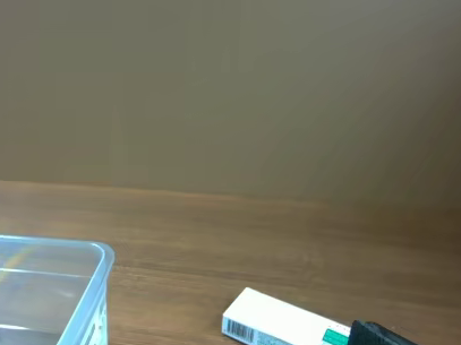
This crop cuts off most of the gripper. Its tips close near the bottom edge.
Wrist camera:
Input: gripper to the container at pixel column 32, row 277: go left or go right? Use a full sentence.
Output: With the gripper as reference, the container at pixel column 32, row 277 sits to the left.
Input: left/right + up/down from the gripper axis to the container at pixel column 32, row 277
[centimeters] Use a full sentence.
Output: Move the gripper 12.8 centimeters to the left and 11.6 centimeters down.
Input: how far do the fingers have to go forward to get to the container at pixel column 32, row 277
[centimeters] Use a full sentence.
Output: Depth-wise, along the approach, the container at pixel column 32, row 277 lies in front of the fingers by 18.4 centimeters.
